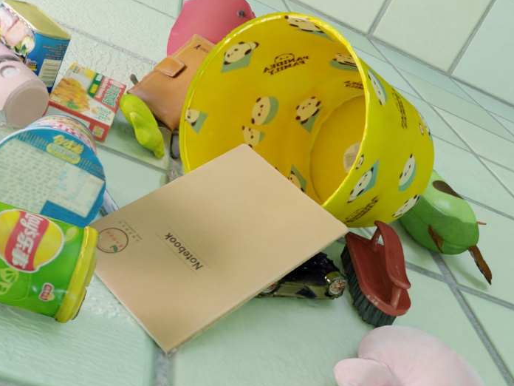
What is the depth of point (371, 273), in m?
0.71
